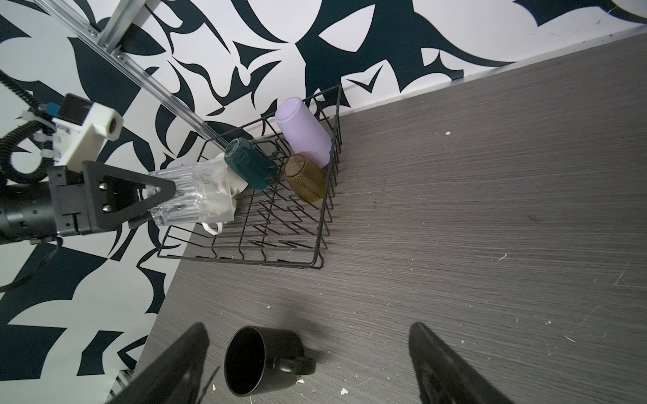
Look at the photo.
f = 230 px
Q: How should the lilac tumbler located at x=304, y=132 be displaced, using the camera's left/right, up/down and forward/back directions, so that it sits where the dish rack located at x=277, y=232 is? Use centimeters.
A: left: 6.0, down: 18.2, forward: 6.1
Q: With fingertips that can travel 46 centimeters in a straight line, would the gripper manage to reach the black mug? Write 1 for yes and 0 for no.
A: 1
